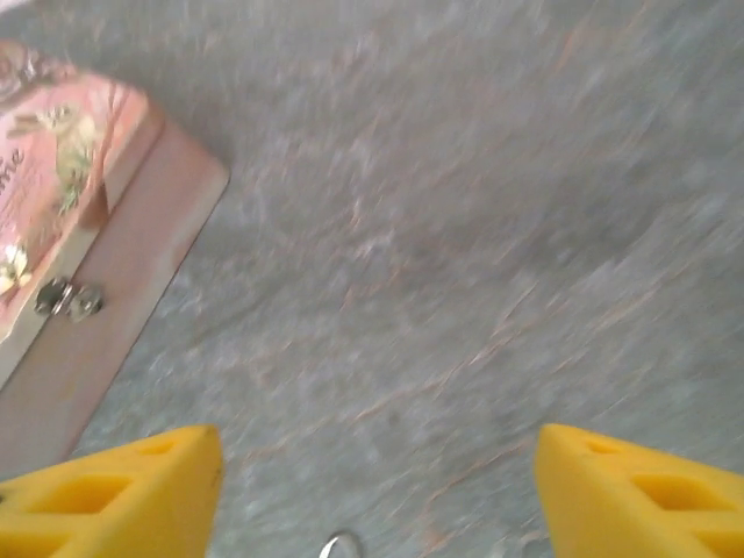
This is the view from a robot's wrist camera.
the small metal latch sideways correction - Left: 17.4 centimetres.
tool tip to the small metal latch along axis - 15.1 centimetres.
